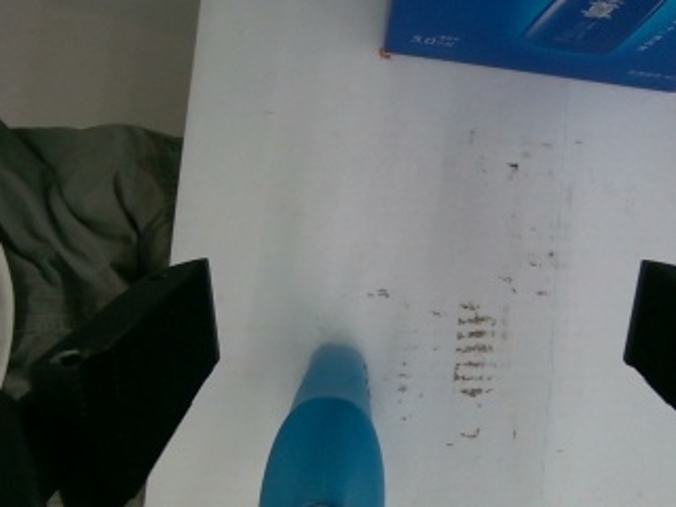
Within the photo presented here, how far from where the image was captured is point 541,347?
0.350 meters

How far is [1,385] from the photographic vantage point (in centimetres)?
42.6

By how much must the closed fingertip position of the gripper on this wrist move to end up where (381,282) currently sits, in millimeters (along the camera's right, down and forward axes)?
(16, 16, 244)

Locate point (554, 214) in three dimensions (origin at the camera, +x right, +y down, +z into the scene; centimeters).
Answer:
(17.3, -3.1, 35.3)

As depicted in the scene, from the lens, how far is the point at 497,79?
14.08 inches

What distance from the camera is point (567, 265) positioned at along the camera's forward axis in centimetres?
35.2

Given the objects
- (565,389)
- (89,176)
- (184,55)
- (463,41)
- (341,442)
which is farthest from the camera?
(184,55)

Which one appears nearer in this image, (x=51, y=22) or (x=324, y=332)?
(x=324, y=332)

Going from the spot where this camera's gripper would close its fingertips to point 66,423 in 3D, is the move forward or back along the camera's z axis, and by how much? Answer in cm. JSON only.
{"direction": "back", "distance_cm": 5.0}

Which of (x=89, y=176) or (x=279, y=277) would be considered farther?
(x=89, y=176)

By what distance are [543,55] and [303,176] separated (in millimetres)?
201

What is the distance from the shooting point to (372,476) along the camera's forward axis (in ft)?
0.618

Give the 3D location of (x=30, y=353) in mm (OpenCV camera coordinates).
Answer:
(-284, 93, 450)

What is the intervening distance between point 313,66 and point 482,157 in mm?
151

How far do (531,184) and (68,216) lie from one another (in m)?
0.405

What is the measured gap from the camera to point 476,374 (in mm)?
351

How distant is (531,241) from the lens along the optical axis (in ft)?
1.158

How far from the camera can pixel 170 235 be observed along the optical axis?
0.483m

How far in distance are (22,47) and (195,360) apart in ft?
4.125

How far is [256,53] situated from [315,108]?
0.207 feet

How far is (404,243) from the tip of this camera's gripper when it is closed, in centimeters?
24.7

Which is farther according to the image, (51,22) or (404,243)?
(51,22)

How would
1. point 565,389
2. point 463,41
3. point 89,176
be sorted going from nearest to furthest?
point 463,41
point 565,389
point 89,176

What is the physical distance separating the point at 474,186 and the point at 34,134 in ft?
1.427

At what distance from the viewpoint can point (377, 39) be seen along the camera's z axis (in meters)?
0.361

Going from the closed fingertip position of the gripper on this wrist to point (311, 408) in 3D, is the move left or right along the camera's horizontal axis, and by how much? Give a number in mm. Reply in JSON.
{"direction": "left", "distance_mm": 30}

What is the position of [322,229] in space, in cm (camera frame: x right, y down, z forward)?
(-1.1, -1.9, 35.8)
